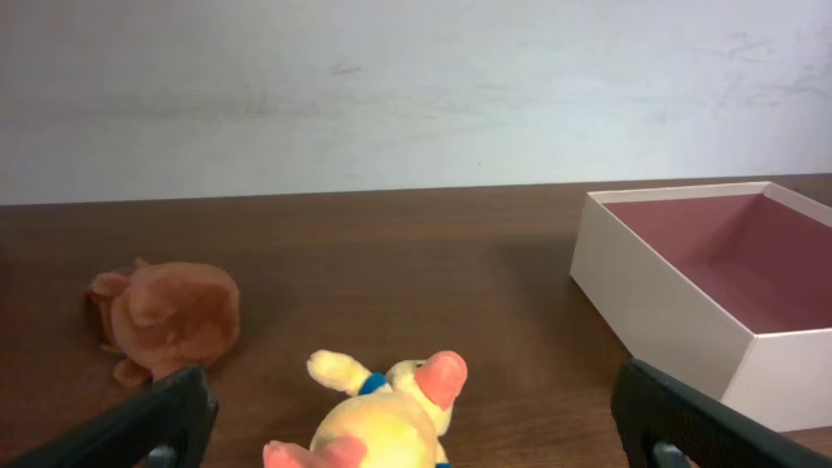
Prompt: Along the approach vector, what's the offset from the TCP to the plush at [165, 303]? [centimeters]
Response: roughly 16.7cm

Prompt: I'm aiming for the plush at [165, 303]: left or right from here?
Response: left

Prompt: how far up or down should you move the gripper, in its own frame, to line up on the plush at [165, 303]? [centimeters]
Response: down 9.7cm

